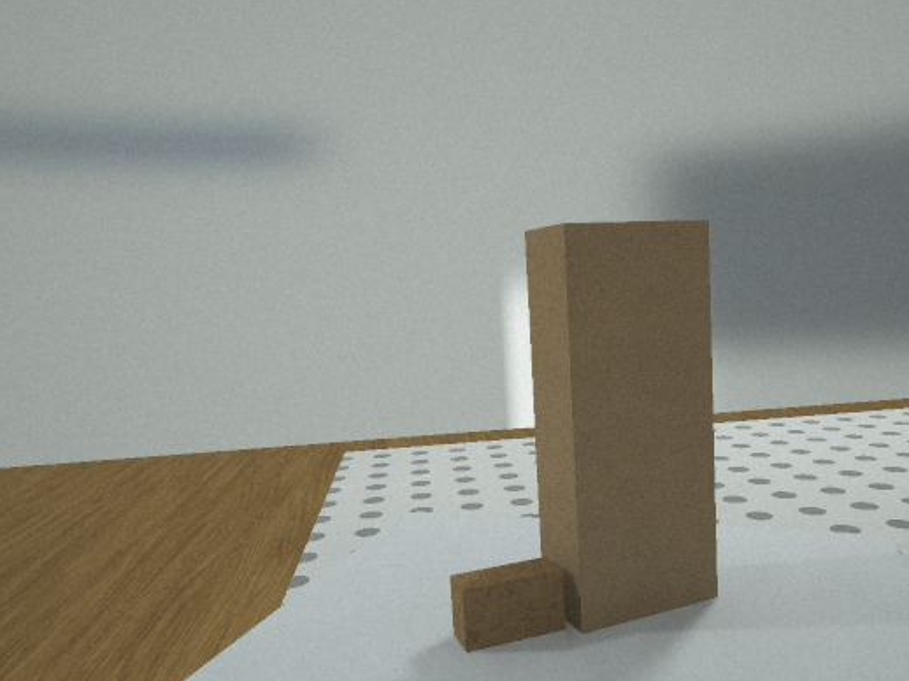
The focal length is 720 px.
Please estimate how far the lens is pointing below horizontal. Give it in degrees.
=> 4
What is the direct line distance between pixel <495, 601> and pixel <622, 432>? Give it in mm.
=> 131
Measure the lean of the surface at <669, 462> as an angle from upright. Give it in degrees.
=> 0
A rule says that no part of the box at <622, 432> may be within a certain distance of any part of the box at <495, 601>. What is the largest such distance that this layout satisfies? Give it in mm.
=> 4
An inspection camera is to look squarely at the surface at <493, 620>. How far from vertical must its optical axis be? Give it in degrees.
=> 90
